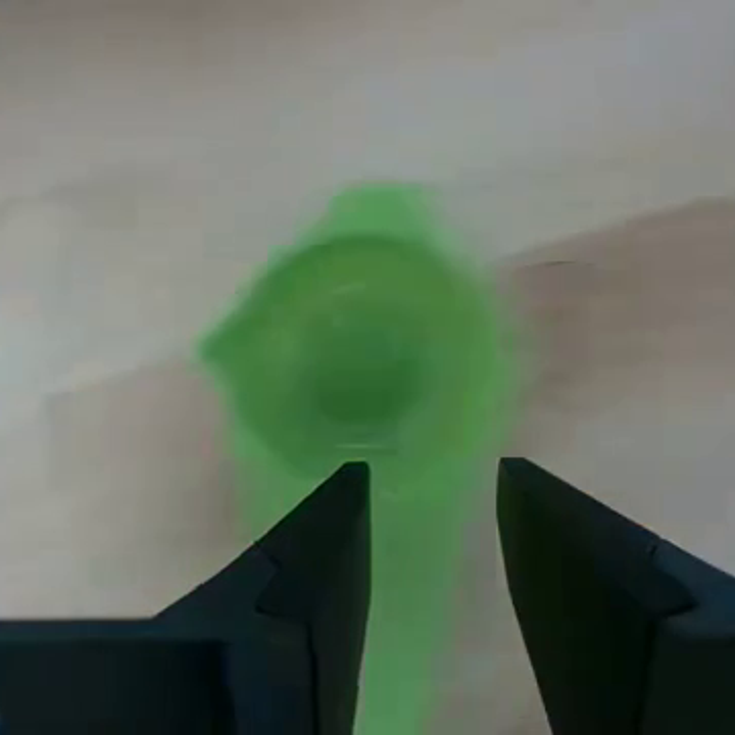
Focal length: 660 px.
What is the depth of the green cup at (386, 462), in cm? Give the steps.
True size: about 9.8 cm
Endpoints: (319, 221), (438, 647)
Size in pixels = sqrt((438 - 319)^2 + (647 - 221)^2) = 442 px
Distance from the camera = focal length * true size / size in pixels = 660 * 9.8 / 442 = 14.6 cm
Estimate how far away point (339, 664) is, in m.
0.071
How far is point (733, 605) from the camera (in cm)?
6.1
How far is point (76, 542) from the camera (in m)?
0.141
